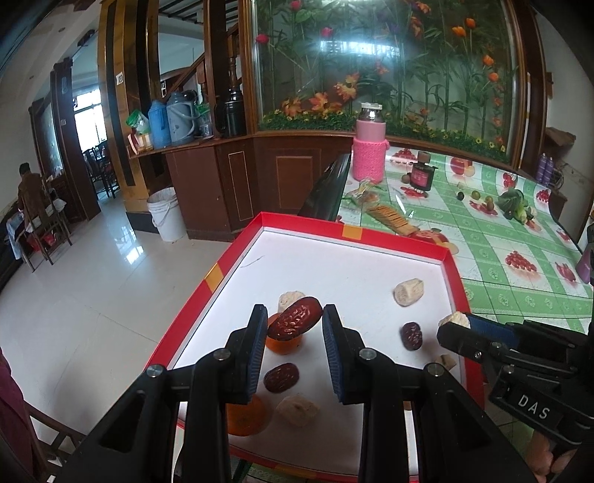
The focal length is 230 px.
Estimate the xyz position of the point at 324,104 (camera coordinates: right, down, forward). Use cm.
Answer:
(16.9, -83.5, 110.7)

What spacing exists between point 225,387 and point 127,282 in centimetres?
171.4

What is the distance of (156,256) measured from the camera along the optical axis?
1.531 metres

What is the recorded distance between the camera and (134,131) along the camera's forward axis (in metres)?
1.231

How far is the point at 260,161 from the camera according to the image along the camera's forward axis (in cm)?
136.4

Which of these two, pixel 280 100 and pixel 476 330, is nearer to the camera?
pixel 476 330

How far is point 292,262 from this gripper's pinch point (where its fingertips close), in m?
0.137

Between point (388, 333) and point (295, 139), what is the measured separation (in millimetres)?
1277

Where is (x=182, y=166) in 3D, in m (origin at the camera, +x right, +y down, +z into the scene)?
(-0.733, -0.552, 1.298)

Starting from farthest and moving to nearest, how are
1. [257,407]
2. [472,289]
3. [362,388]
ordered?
[472,289] → [257,407] → [362,388]

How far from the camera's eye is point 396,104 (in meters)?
1.043

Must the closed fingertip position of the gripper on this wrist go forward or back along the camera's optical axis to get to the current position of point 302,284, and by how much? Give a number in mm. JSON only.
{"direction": "forward", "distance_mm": 109}

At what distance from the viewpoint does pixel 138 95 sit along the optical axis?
3.869ft

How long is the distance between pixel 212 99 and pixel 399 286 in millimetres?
1483

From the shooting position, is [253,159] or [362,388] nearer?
[362,388]

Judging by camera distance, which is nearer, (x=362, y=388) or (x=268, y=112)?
(x=362, y=388)

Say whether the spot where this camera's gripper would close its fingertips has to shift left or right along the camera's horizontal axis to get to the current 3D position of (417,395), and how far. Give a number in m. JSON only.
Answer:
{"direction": "right", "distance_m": 0.042}

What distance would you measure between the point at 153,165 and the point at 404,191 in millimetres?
1897

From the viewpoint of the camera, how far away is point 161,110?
109.6 centimetres

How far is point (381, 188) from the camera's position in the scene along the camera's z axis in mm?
474

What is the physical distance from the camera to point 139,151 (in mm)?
1315

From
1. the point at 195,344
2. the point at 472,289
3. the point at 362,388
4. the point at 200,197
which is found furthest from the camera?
the point at 200,197

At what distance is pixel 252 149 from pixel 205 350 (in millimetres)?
1363

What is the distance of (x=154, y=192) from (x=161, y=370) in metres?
2.035

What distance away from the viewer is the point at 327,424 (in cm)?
12.9

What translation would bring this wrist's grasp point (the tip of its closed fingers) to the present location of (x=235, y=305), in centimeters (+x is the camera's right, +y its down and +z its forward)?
(-5.8, 1.8, 8.4)

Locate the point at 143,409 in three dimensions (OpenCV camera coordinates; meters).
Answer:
(-0.043, 0.045, 0.042)
